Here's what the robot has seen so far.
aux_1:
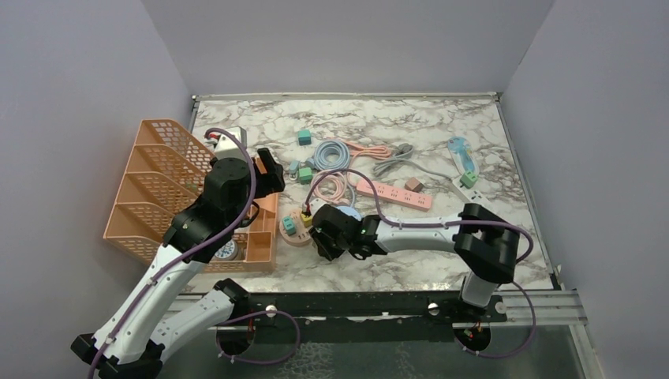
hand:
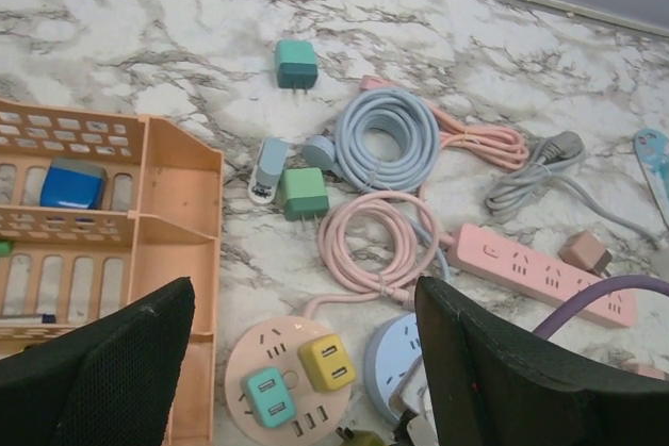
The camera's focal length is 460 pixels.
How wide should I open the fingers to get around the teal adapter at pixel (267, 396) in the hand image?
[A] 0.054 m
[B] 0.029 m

[B] 0.029 m

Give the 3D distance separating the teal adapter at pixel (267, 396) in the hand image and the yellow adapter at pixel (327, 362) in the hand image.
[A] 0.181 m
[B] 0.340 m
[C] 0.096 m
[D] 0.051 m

[D] 0.051 m

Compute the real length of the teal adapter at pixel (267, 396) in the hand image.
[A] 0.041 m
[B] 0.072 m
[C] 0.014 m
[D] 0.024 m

[A] 0.041 m

